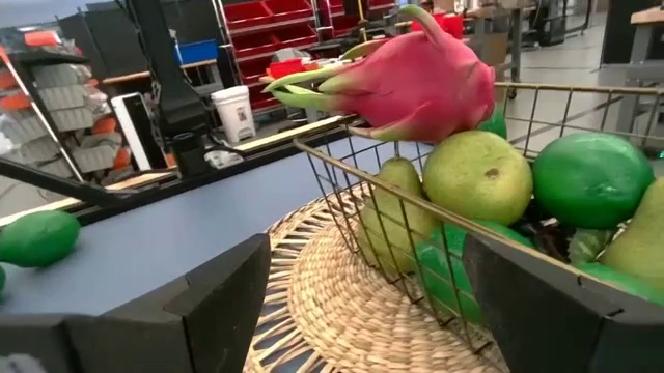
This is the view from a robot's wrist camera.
Query: I want to know how far the spot at (579, 162) is from the camera. Measure in metres. A rough figure will do. Leave out the unit.
Result: 0.2
Query: Which is the closer of the two, the spot at (307, 67) or the spot at (252, 244)?
Result: spot at (252, 244)
Query: How far off is the spot at (248, 20) from whoever took this picture, in metres? A rough figure will do. Leave out the unit.
Result: 3.7
Query: depth of the spot at (99, 74)
Measure in metres. A rough figure will do. Leave out the unit.
Result: 3.3
